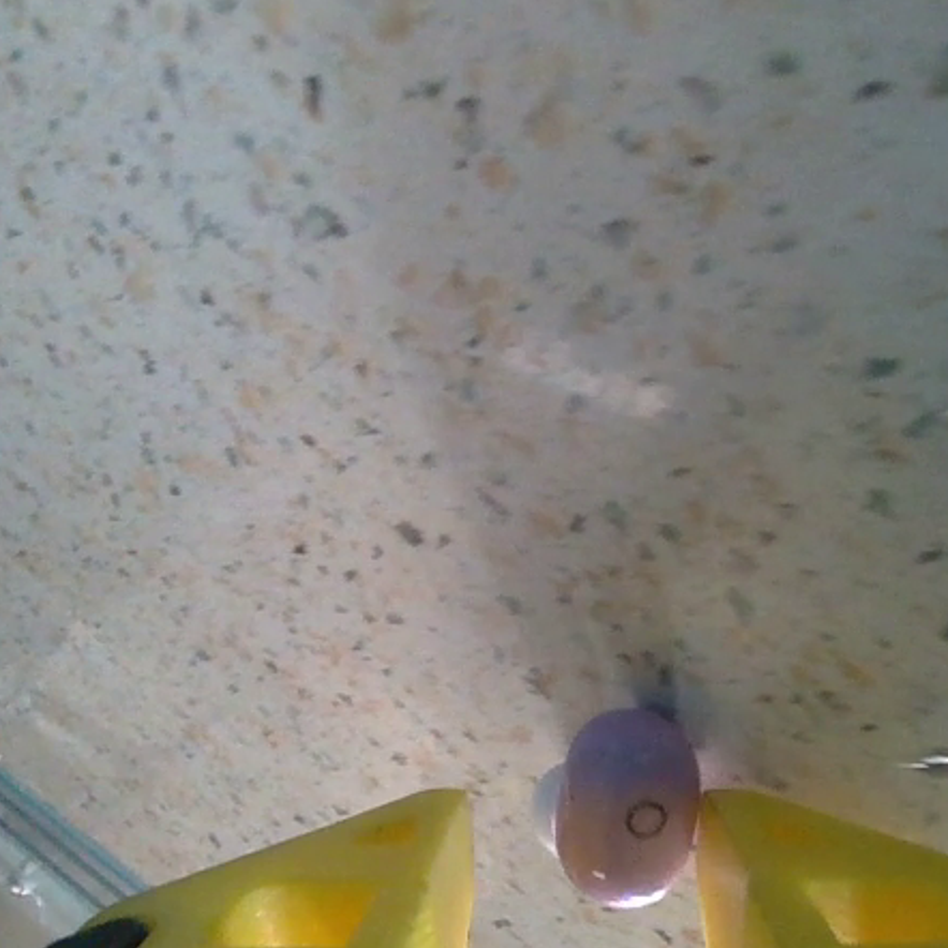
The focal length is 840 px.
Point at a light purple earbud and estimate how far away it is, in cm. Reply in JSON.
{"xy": [633, 779], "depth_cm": 8.8}
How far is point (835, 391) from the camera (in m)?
0.07
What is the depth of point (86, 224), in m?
0.11
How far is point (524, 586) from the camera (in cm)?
9.6
